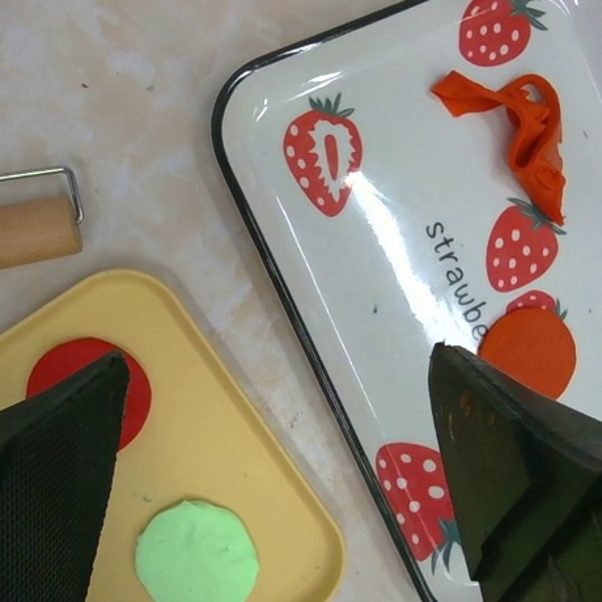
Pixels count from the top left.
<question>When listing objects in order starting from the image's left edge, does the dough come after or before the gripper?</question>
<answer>before</answer>
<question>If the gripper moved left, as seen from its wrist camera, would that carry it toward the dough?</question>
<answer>yes</answer>
